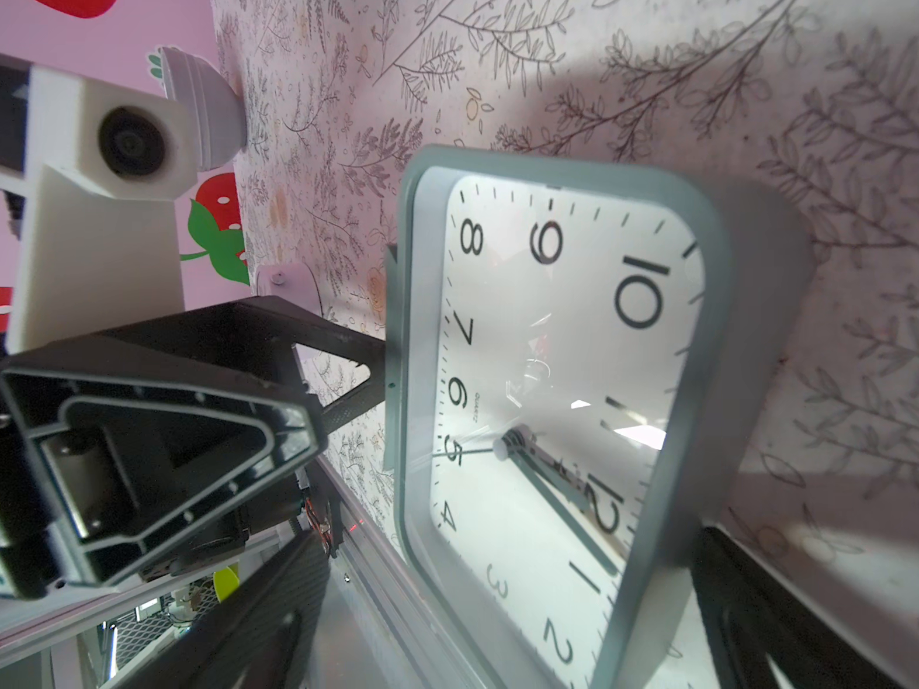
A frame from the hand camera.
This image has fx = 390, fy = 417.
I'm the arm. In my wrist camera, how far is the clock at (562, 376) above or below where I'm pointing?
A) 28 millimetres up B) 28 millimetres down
A)
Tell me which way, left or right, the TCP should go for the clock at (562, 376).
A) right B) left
A)
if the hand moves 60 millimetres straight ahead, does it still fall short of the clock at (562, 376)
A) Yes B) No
B)
